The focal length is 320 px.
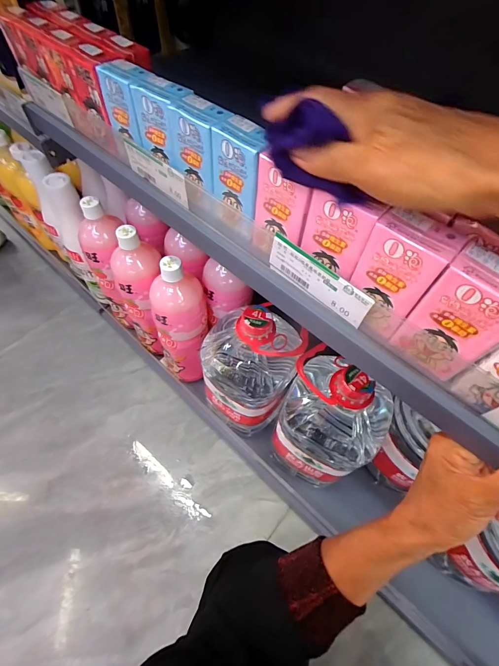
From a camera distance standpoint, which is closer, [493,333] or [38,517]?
[493,333]

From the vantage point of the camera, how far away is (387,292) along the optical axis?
0.761ft

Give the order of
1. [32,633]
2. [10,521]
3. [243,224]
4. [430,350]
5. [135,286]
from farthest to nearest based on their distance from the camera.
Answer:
[10,521]
[32,633]
[135,286]
[243,224]
[430,350]

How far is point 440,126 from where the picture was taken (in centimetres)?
15.3

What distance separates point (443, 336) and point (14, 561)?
2.809 feet

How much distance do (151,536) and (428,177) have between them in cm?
75.7

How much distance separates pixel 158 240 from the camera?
60.4 cm

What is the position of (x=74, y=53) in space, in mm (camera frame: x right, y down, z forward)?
(-173, -276, 319)

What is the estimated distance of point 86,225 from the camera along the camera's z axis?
53.3 centimetres

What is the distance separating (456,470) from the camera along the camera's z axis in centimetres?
24.5

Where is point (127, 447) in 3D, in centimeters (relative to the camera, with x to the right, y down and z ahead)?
(-27.9, 26.3, 74.0)

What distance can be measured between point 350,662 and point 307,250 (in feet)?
2.359

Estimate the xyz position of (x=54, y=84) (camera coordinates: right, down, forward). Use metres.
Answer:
(-0.223, -0.284, 0.369)

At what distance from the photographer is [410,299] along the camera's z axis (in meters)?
0.222

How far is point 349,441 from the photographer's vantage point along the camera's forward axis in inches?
16.46

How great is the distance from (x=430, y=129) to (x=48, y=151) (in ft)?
1.847

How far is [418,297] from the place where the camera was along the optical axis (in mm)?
217

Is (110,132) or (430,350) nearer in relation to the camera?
(430,350)

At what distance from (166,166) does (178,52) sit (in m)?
0.398

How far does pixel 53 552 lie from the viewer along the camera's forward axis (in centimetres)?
64.1

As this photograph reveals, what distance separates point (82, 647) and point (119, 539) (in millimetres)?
168

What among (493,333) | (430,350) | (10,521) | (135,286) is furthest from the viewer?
(10,521)

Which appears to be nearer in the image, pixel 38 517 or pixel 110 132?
pixel 110 132
